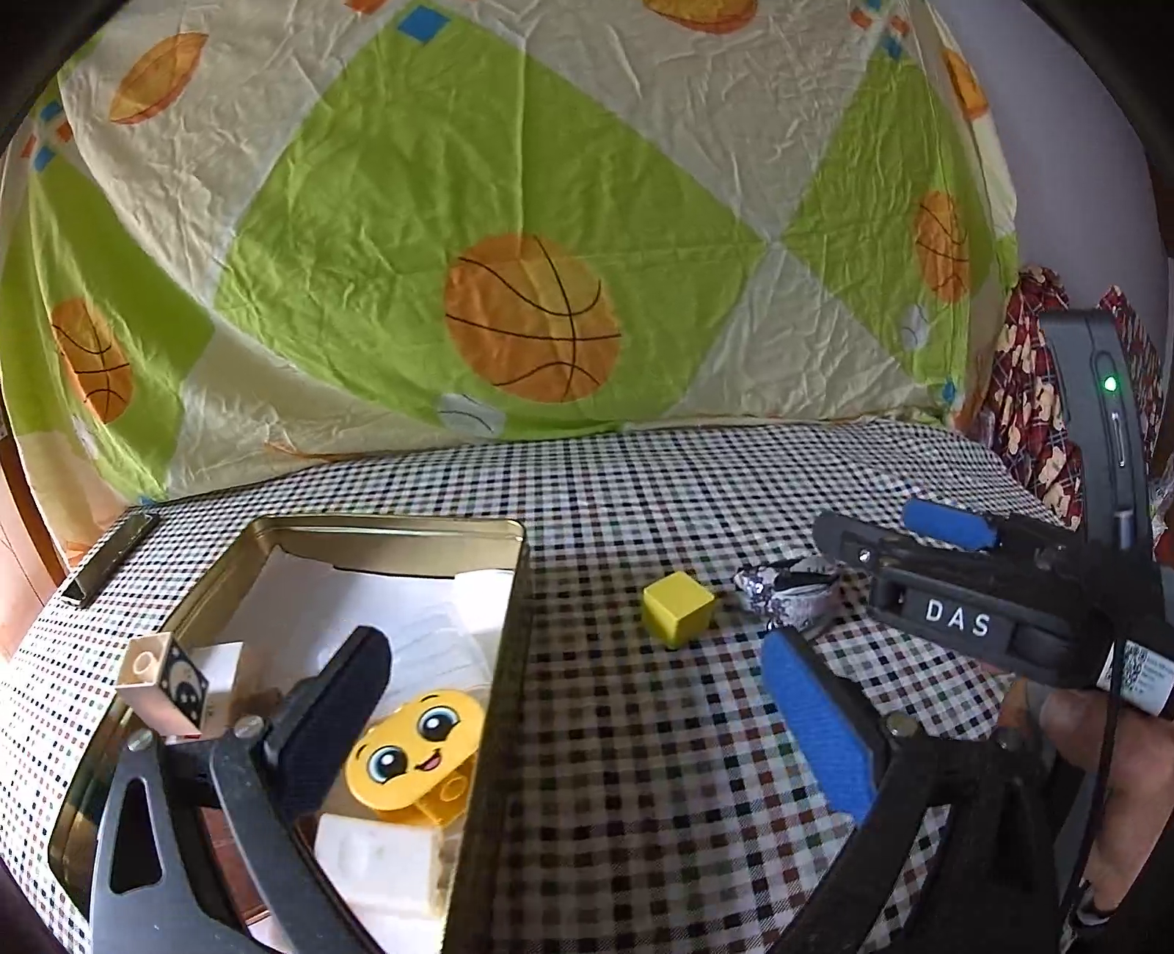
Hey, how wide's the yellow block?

38 millimeters.

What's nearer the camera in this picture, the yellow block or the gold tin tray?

The yellow block.

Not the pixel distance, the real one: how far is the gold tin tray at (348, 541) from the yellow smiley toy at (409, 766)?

172 millimeters.

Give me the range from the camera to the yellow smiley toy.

133 millimeters.

